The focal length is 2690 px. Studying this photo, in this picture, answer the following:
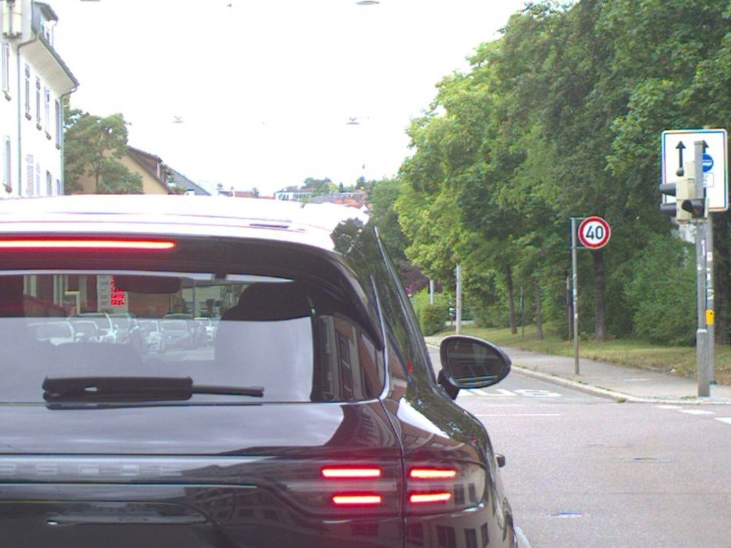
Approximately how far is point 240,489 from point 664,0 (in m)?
39.8

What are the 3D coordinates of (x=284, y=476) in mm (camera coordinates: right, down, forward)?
(-159, 396, 5306)

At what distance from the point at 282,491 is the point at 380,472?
0.66 ft

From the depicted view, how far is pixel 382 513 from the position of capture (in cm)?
548

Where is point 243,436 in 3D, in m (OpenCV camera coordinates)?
(-0.24, 0.32, 5.35)

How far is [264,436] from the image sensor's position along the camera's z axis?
5.31 m

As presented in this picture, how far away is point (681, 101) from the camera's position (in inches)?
1717

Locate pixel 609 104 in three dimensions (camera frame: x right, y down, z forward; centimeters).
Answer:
(504, -346, 5557)

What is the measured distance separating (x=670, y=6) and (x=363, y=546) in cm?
3958

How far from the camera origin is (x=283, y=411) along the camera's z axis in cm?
537

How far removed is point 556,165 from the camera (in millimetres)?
62004

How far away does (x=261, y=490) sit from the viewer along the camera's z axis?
5340 mm

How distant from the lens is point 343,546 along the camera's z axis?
5.37m

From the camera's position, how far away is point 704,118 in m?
43.4

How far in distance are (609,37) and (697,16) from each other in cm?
942

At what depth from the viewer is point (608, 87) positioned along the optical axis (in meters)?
56.4

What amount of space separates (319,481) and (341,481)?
0.05m
